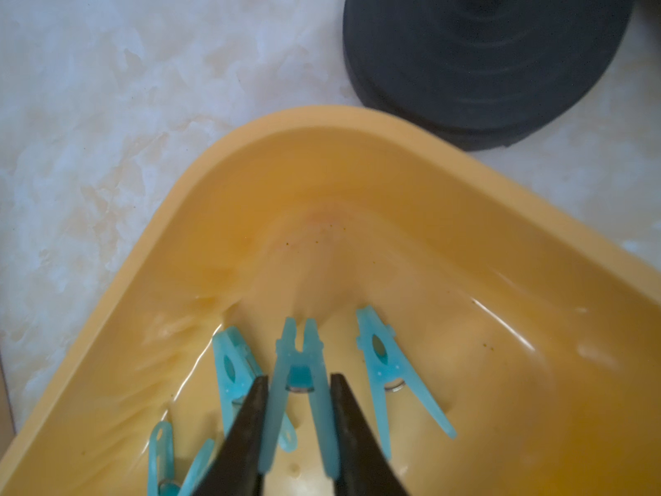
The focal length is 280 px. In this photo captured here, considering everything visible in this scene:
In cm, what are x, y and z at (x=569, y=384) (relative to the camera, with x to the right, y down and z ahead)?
(8.9, 4.8, 11.9)

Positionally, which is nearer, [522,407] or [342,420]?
[342,420]

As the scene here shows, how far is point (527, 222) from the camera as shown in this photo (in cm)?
6.9

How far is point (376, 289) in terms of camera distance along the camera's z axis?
0.418 ft

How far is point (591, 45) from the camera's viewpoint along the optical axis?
0.117 meters

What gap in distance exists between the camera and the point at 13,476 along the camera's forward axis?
2.85 inches

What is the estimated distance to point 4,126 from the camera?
14.6cm

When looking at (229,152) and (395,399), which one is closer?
(229,152)

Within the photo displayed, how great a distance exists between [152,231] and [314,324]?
0.077 meters

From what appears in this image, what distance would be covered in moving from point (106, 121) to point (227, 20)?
87 millimetres

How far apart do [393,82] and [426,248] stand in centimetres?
6.9

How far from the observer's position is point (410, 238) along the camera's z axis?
12.4cm

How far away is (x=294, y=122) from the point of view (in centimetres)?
7.1

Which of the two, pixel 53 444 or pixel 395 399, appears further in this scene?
pixel 395 399

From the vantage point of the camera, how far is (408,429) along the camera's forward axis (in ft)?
0.412

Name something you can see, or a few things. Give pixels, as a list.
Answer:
- yellow tub (340, 172)

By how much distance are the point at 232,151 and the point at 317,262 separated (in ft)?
0.222

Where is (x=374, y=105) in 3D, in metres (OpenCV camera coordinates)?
(0.020, -0.063, 0.133)
